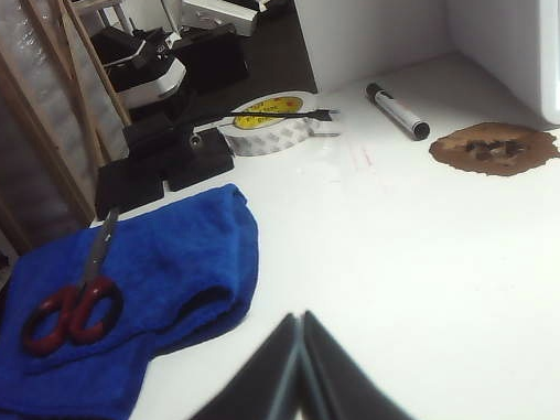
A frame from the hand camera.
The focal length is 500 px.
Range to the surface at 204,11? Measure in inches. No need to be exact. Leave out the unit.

195

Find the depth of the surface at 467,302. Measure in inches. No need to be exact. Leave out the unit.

12

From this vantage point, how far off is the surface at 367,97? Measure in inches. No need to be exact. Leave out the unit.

23

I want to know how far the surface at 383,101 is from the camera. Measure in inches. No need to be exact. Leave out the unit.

21

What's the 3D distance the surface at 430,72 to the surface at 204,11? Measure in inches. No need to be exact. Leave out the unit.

189

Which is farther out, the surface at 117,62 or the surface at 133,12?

surface at 133,12

